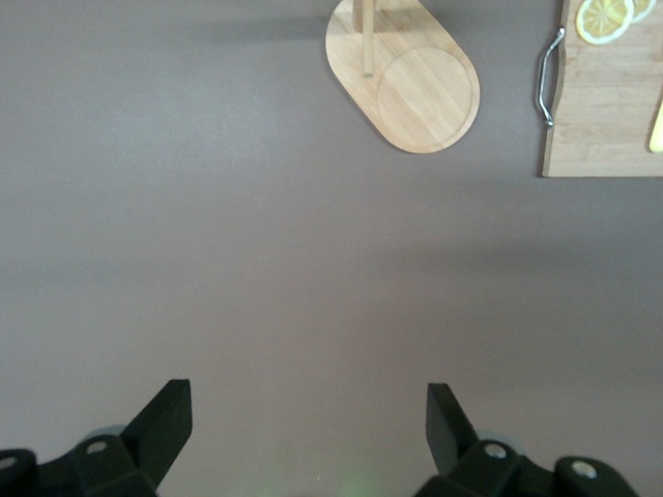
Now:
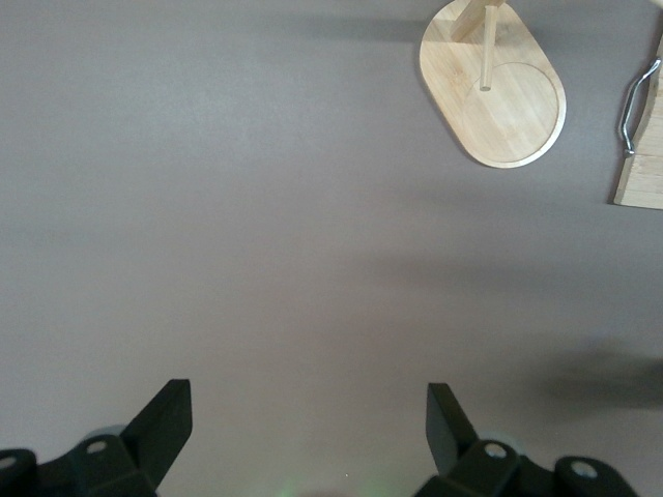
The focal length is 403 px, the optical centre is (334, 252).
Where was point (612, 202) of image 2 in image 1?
[541, 175]
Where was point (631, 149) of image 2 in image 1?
[550, 120]
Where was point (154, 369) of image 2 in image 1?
[113, 390]
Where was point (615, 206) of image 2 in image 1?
[544, 179]
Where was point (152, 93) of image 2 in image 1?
[70, 118]
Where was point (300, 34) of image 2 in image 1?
[207, 43]
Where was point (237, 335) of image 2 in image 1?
[190, 349]
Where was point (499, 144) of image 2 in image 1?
[419, 129]
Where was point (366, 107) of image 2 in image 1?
[282, 107]
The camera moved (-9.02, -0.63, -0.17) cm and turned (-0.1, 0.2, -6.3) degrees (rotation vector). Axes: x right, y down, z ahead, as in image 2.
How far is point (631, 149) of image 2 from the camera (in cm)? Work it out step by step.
Same point in image 1: (550, 120)
Lens distortion: small
Without the rotation = (550, 120) rotated by (0.1, -0.2, 6.3) degrees = (561, 144)
Parallax in x = 561 − 631 = -70 px
Pixels from centre = 561 − 334 = 227 px
Depth = (focal length × move right − pixels from centre × move ahead) / parallax = (403 × (-9.02) − 227 × (-0.17)) / (-70) = (-3635.06 − (-38.59)) / (-70) = -3596.47 / (-70) = 51.4 cm
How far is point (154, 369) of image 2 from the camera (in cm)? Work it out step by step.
Same point in image 1: (113, 390)
Lens distortion: small
Without the rotation = (113, 390) rotated by (0.1, -0.2, 6.3) degrees = (97, 364)
Parallax in x = 97 − 154 = -57 px
Pixels from centre = 97 − 334 = -237 px
Depth = (focal length × move right − pixels from centre × move ahead) / parallax = (403 × (-9.02) − (-237) × (-0.17)) / (-57) = (-3635.06 − 40.29) / (-57) = -3675.35 / (-57) = 64.5 cm
